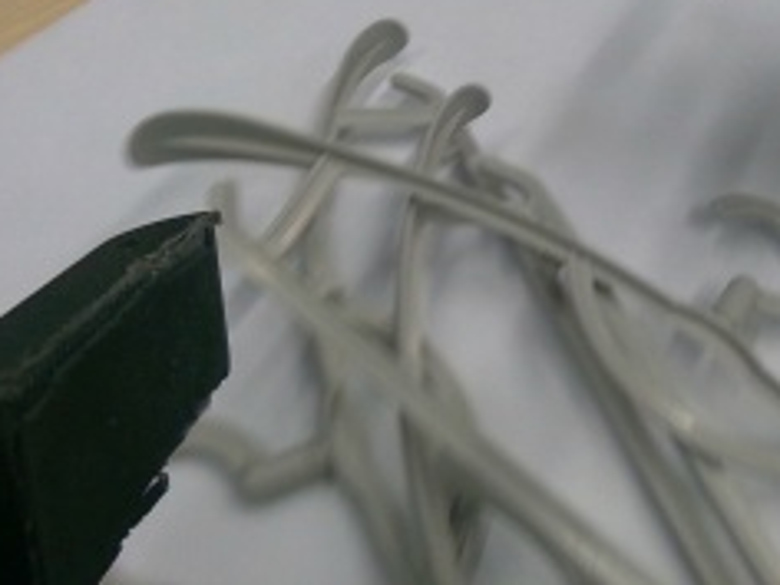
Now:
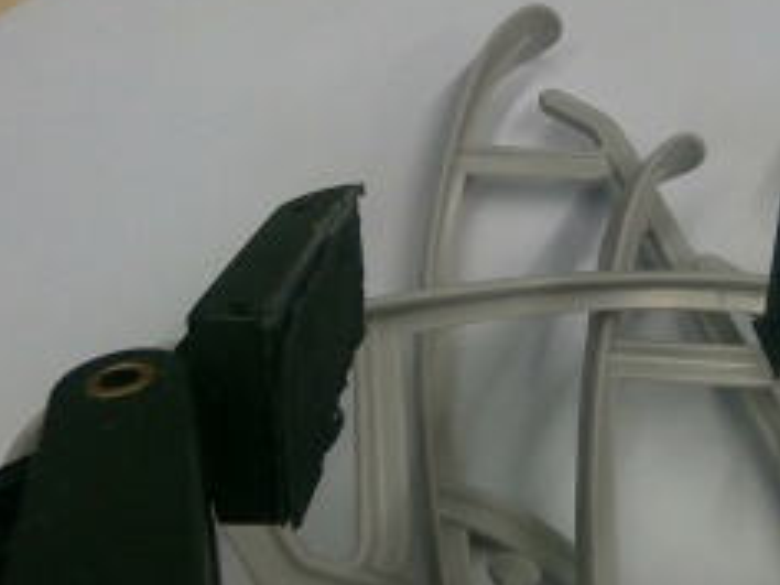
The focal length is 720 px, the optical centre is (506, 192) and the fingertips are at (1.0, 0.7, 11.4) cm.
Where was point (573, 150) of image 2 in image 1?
[412, 107]
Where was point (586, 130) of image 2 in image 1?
[420, 95]
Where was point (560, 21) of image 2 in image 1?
[406, 29]
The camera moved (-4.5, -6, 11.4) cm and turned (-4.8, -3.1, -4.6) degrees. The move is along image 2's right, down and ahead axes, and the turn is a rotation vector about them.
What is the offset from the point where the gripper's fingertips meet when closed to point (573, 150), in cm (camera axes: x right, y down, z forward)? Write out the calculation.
In image 1: (412, 107)
Lens distortion: small
With the camera's turn undone = (412, 107) rotated by (4.8, 3.1, 4.6) degrees = (460, 40)
Disparity in x = 460 − 573 = -113 px
Pixels from centre = 460 − 506 = -46 px
Depth = (focal length × move right − pixels from centre × move ahead) / disparity = (720 × (-4.5) − (-46) × 11.4) / (-113) = (-3240 − (-524.4)) / (-113) = -2715.6 / (-113) = 24.0 cm
Right of the camera = (x − centre x) × depth / focal length = (573 − 506) × 24.0 / 720 = 2.2 cm
Down from the camera = (y − centre y) × depth / focal length = (150 − 192) × 24.0 / 720 = -1.4 cm
Offset = (right, down, depth) − fingertips = (2.2, -1.4, 24.0) − (1.0, 0.7, 11.4) = (1.2, -2.1, 12.6) cm
Would closing now pinch that exact spot? no
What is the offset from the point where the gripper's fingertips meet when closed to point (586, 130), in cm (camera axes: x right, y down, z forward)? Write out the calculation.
In image 1: (420, 95)
Lens distortion: small
With the camera's turn undone = (420, 95) rotated by (4.8, 3.1, 4.6) degrees = (469, 28)
Disparity in x = 469 − 586 = -117 px
Pixels from centre = 469 − 506 = -37 px
Depth = (focal length × move right − pixels from centre × move ahead) / disparity = (720 × (-4.5) − (-37) × 11.4) / (-117) = (-3240 − (-421.8)) / (-117) = -2818.2 / (-117) = 24.1 cm
Right of the camera = (x − centre x) × depth / focal length = (586 − 506) × 24.1 / 720 = 2.7 cm
Down from the camera = (y − centre y) × depth / focal length = (130 − 192) × 24.1 / 720 = -2.1 cm
Offset = (right, down, depth) − fingertips = (2.7, -2.1, 24.1) − (1.0, 0.7, 11.4) = (1.7, -2.8, 12.7) cm
Would closing now pinch that exact spot? no
